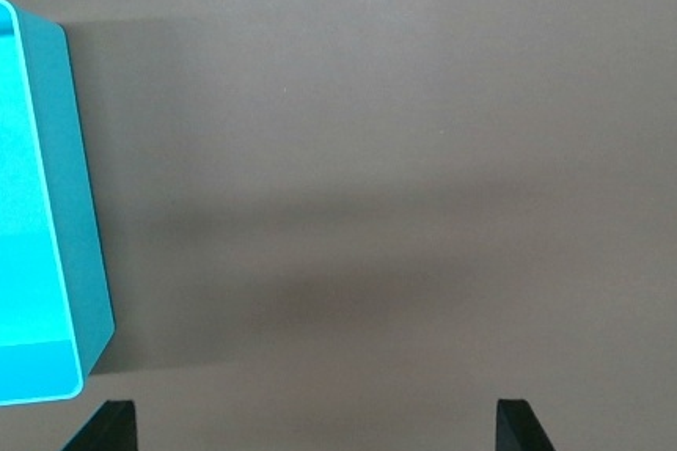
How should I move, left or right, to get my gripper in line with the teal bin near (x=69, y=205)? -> Left.
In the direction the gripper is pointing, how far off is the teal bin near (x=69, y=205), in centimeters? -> 35.0 centimeters.
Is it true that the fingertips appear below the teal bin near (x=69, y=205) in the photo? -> Yes.
